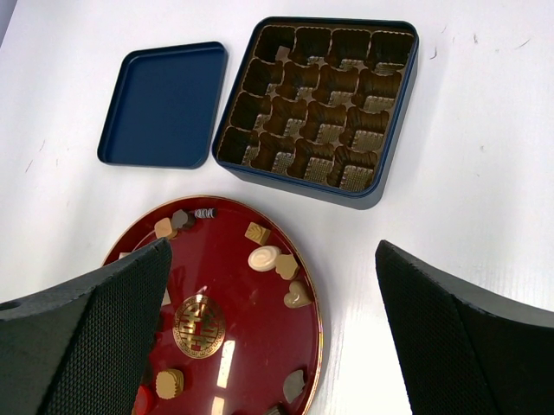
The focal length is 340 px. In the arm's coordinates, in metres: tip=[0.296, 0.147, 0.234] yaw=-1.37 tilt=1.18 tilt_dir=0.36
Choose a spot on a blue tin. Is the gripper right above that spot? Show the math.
Blue tin: at (314, 112)
Where the gripper would land: (351, 279)
Error right in the image ≈ -0.025 m
Error up in the image ≈ 0.181 m
Image right, in the arm's axes = (cos(yaw), sin(yaw)) = (cos(-1.37), sin(-1.37)) = (0.199, -0.980)
Image up, in the arm's axes = (-sin(yaw), cos(yaw)) = (0.980, 0.199)
Move = error right * image right + error up * image up = -0.025 * (0.199, -0.980) + 0.181 * (0.980, 0.199) = (0.172, 0.061) m
Target = tip + move = (0.296, 0.147) + (0.172, 0.061) = (0.468, 0.208) m
Distance to move = sqrt(0.172^2 + 0.061^2) = 0.182 m
Lined up (within 0.02 m)? 0.182 >= 0.02, so no
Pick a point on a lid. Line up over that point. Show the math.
Lid: at (160, 117)
Where the gripper would land: (351, 279)
Error right in the image ≈ -0.259 m
Error up in the image ≈ 0.234 m
Image right, in the arm's axes = (cos(yaw), sin(yaw)) = (cos(-1.37), sin(-1.37)) = (0.199, -0.980)
Image up, in the arm's axes = (-sin(yaw), cos(yaw)) = (0.980, 0.199)
Move = error right * image right + error up * image up = -0.259 * (0.199, -0.980) + 0.234 * (0.980, 0.199) = (0.178, 0.300) m
Target = tip + move = (0.296, 0.147) + (0.178, 0.300) = (0.474, 0.447) m
Distance to move = sqrt(0.178^2 + 0.300^2) = 0.349 m
Lined up already (within 0.02 m)? 0.349 >= 0.02, so no
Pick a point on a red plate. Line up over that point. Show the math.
Red plate: at (270, 341)
Where the gripper would land: (351, 279)
Error right in the image ≈ -0.087 m
Error up in the image ≈ -0.063 m
Image right, in the arm's axes = (cos(yaw), sin(yaw)) = (cos(-1.37), sin(-1.37)) = (0.199, -0.980)
Image up, in the arm's axes = (-sin(yaw), cos(yaw)) = (0.980, 0.199)
Move = error right * image right + error up * image up = -0.087 * (0.199, -0.980) + (-0.063) * (0.980, 0.199) = (-0.079, 0.073) m
Target = tip + move = (0.296, 0.147) + (-0.079, 0.073) = (0.217, 0.220) m
Distance to move = sqrt((-0.079)^2 + 0.073^2) = 0.108 m
Lined up already (within 0.02 m)? 0.108 >= 0.02, so no
